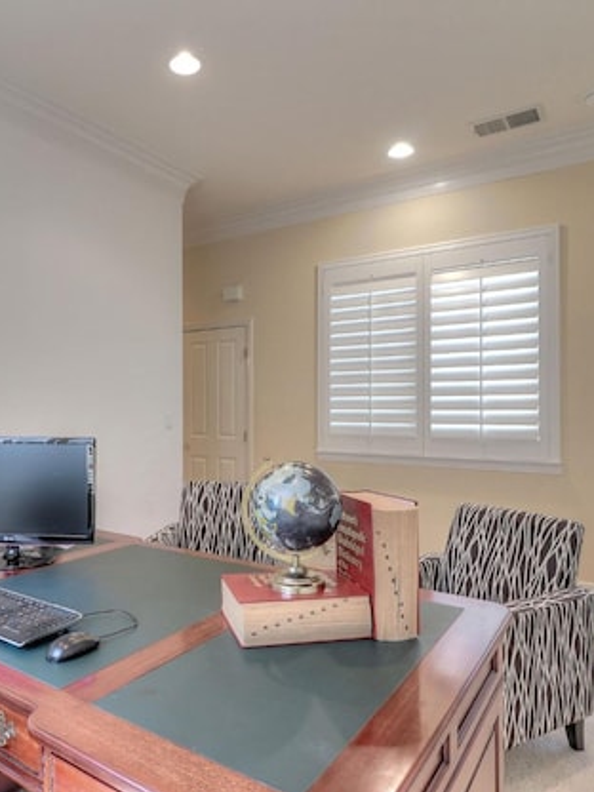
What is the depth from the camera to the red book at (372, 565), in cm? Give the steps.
Edge pixels: (377, 492), (376, 640)
Real size across the line of sight ≈ 31.0 cm
Apparent size = √((377 - 376)² + (640 - 492)²) = 148 px
Focal length ≈ 560 px
Depth = focal length × real size / apparent size = 560 × 31.0 / 148 = 117.3 cm
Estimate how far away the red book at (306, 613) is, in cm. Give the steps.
Edge pixels: (221, 609), (372, 609)
Real size across the line of sight ≈ 31.5 cm
Apparent size = 372 - 221 = 151 px
Depth = focal length × real size / apparent size = 560 × 31.5 / 151 = 116.8 cm
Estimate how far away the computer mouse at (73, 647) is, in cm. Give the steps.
Edge pixels: (47, 658), (100, 638)
Real size across the line of sight ≈ 11.7 cm
Apparent size = √((100 - 47)² + (658 - 638)²) = 57 px
Depth = focal length × real size / apparent size = 560 × 11.7 / 57 = 114.9 cm
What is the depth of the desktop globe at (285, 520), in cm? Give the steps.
Edge pixels: (290, 461), (290, 597)
Real size across the line of sight ≈ 29.0 cm
Apparent size = 597 - 461 = 136 px
Depth = focal length × real size / apparent size = 560 × 29.0 / 136 = 119.4 cm
